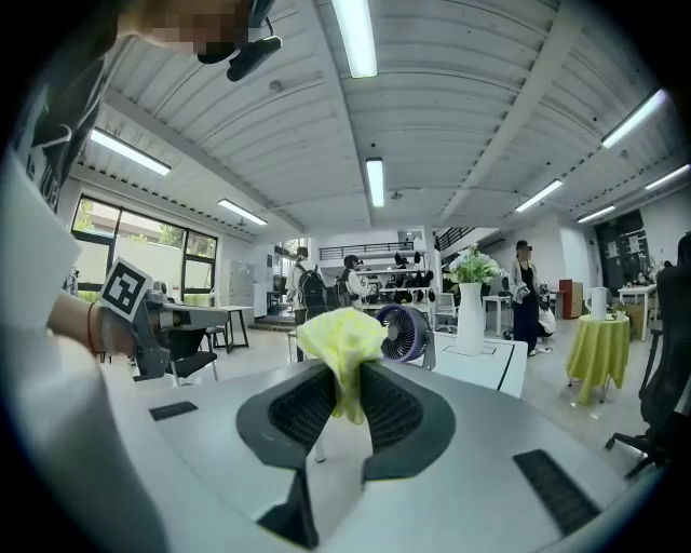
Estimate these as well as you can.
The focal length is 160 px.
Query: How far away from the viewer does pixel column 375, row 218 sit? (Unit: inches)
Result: 161.6 inches
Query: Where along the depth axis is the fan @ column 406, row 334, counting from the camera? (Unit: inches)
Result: 15.3 inches
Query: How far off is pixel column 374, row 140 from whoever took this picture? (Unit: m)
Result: 1.733 metres
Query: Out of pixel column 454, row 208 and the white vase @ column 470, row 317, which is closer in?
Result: the white vase @ column 470, row 317
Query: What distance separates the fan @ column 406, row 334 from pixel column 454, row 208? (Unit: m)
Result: 3.823 metres
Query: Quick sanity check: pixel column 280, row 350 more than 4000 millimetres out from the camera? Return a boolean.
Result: false
